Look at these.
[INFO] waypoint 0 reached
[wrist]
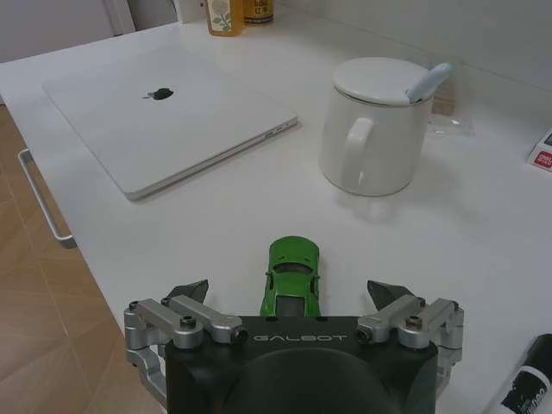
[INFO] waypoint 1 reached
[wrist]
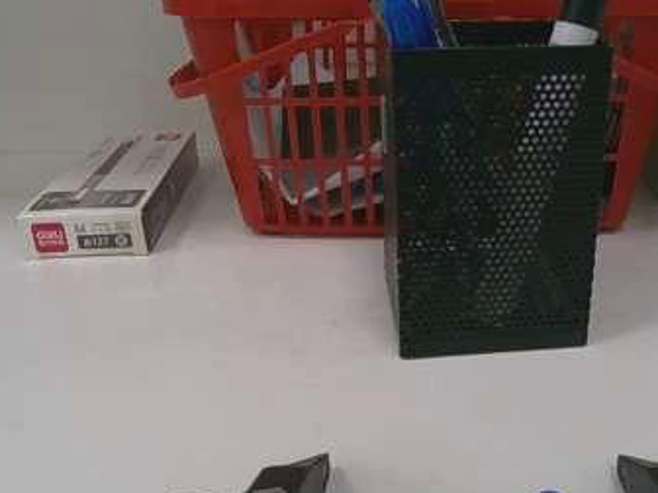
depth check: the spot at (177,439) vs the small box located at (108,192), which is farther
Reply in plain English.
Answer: When the spot at (177,439) and the small box located at (108,192) are compared by camera distance, the farther is the small box located at (108,192).
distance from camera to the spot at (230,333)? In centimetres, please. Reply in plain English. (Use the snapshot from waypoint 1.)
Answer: By my estimate, the spot at (230,333) is 30.7 cm from the camera.
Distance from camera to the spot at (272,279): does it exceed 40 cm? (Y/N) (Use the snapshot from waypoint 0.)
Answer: N.
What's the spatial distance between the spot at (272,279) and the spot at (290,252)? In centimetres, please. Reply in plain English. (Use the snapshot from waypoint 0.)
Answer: The distance of the spot at (272,279) from the spot at (290,252) is about 2.6 cm.
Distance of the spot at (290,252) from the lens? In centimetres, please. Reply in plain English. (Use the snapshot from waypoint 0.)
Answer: The spot at (290,252) sits 24.6 cm from the camera.
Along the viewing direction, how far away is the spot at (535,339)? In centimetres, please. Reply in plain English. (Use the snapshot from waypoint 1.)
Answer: The camera is separated from the spot at (535,339) by 27.6 cm.
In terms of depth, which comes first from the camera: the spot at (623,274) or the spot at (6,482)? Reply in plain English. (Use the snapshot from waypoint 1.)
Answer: The spot at (623,274) and the spot at (6,482) differ in depth, and the closer of them is the spot at (6,482).
